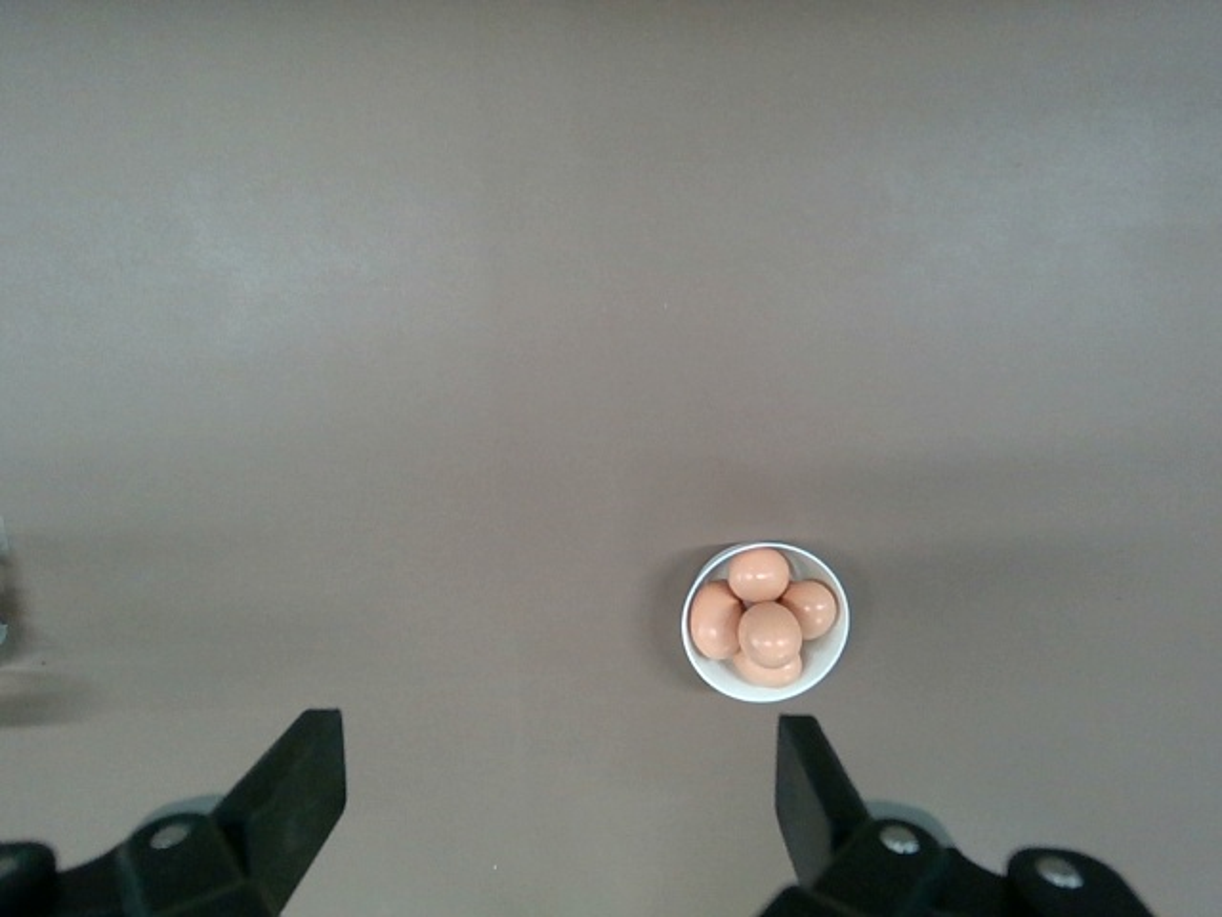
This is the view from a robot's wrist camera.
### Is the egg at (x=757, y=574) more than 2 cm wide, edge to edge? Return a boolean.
true

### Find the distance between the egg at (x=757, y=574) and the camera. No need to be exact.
around 51 cm

